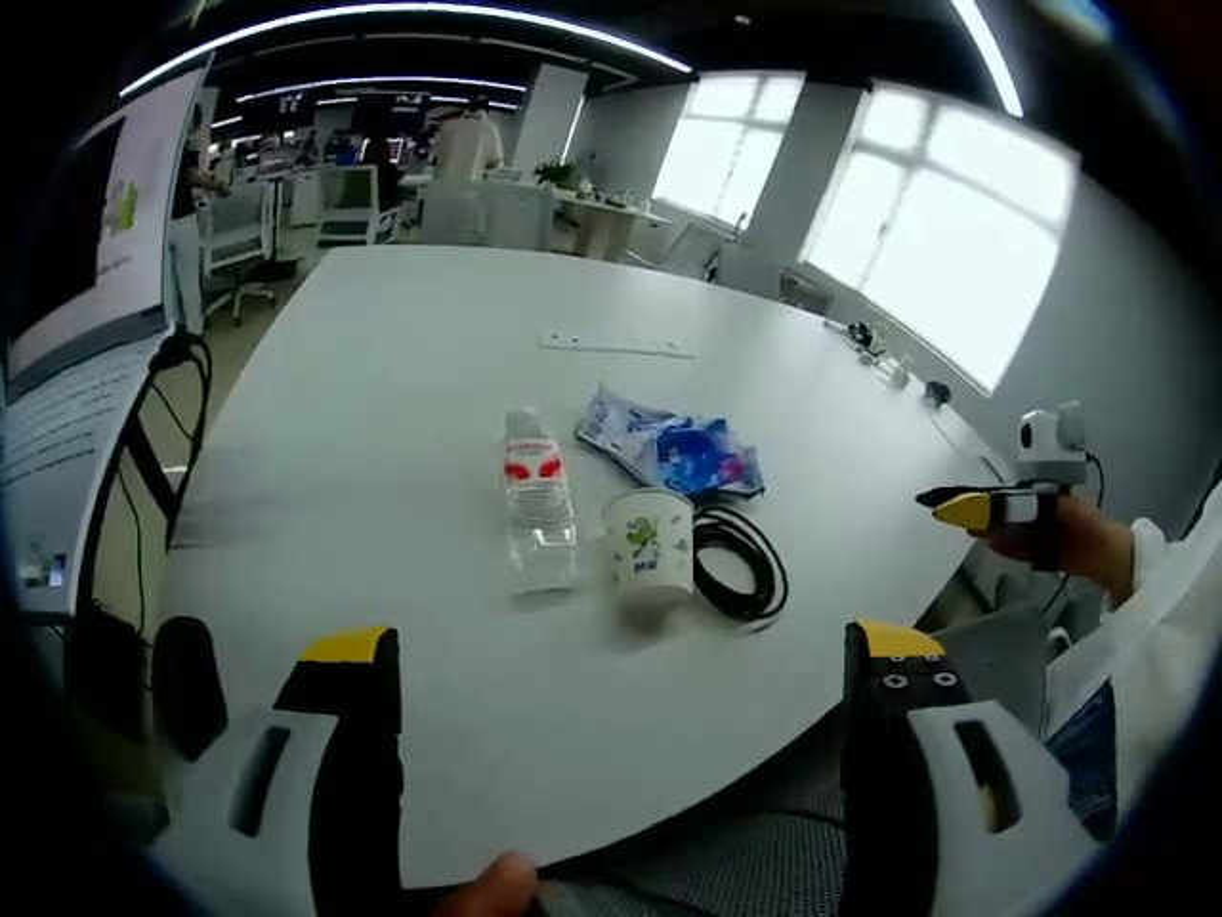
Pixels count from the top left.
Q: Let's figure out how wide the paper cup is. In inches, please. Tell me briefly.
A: I'd estimate 2.4 inches.
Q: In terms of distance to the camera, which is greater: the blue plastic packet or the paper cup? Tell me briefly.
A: The blue plastic packet is more distant.
